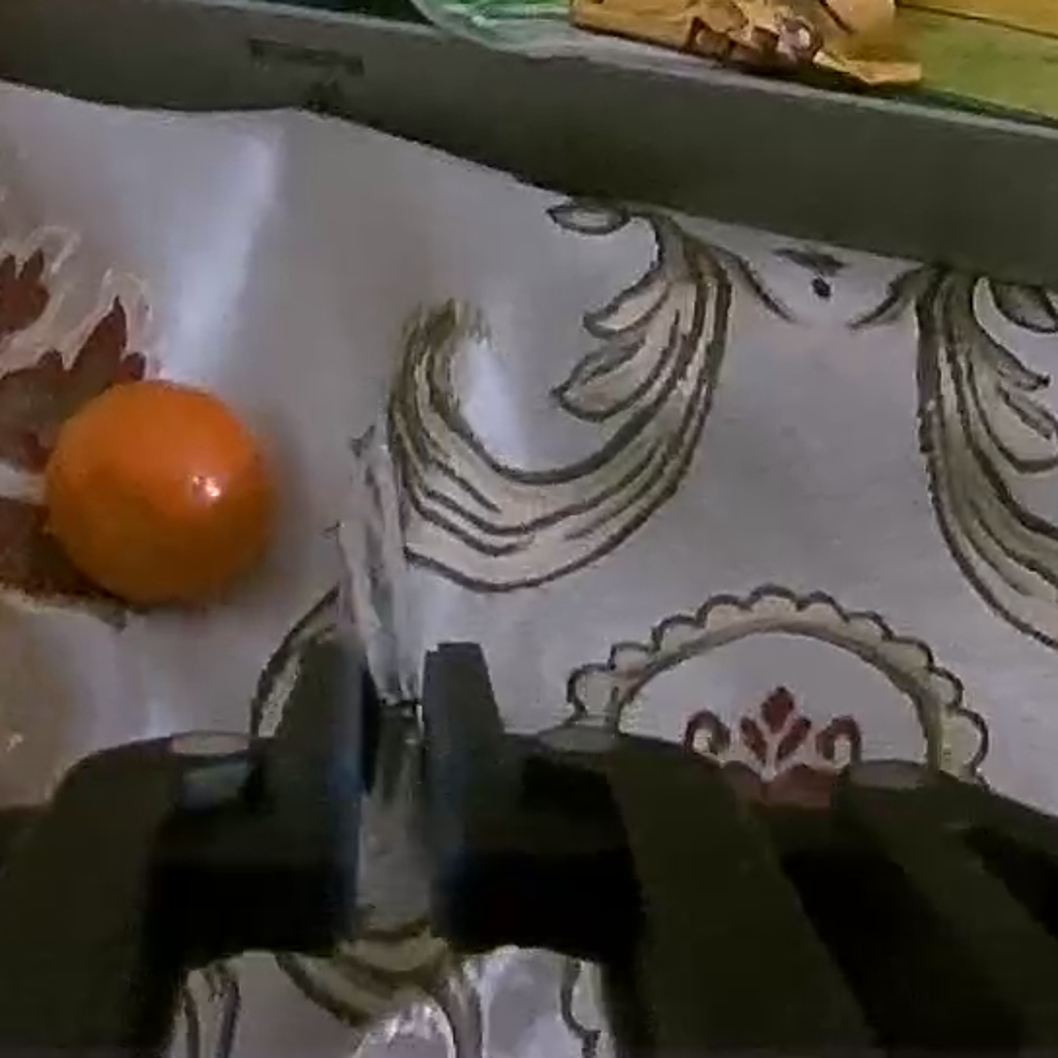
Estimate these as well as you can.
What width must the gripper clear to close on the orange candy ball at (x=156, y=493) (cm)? 3.7 centimeters.
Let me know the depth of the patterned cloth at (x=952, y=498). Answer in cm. 20.6 centimeters.
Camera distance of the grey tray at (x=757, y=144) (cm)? 23.0 centimeters.
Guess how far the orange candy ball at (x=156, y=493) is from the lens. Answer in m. 0.211 meters.
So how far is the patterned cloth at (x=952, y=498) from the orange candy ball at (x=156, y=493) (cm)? 12.0 centimeters.
